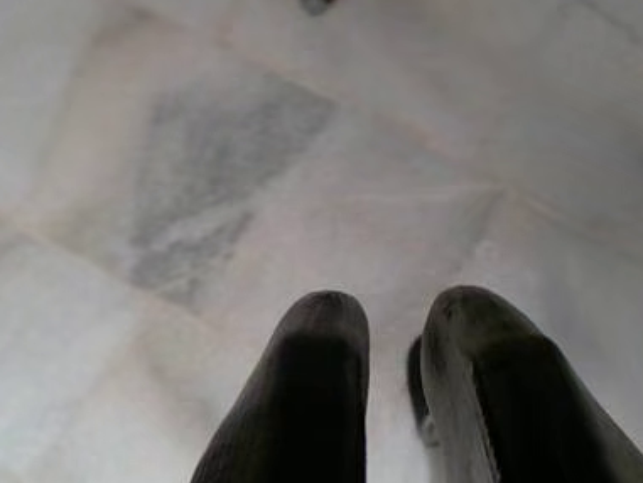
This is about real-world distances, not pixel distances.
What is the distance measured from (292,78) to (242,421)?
0.643 metres

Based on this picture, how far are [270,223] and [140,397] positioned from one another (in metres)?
0.215

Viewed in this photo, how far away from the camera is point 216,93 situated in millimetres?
697

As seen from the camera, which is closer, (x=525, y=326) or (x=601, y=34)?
(x=525, y=326)

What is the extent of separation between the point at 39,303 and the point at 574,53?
58.4cm

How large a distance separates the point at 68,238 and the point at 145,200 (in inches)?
3.56

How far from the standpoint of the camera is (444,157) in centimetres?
65.7

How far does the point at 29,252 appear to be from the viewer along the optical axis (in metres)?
0.710

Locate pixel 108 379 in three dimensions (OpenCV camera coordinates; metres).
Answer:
(-0.212, 0.138, 0.685)

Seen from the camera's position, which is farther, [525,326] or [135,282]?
[135,282]

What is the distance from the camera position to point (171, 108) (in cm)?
70.3

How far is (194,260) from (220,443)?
2.049ft

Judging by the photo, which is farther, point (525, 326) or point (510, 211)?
point (510, 211)

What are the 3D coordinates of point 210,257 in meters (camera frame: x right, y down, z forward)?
(-0.110, 0.016, 0.681)

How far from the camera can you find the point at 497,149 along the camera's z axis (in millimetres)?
651

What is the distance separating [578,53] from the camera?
0.652 m

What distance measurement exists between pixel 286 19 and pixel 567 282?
0.378 meters

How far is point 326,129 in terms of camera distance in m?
0.676

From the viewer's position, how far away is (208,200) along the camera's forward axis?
687 millimetres

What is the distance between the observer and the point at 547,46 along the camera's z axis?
0.655 meters

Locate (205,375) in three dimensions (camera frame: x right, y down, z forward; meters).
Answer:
(-0.114, 0.132, 0.672)
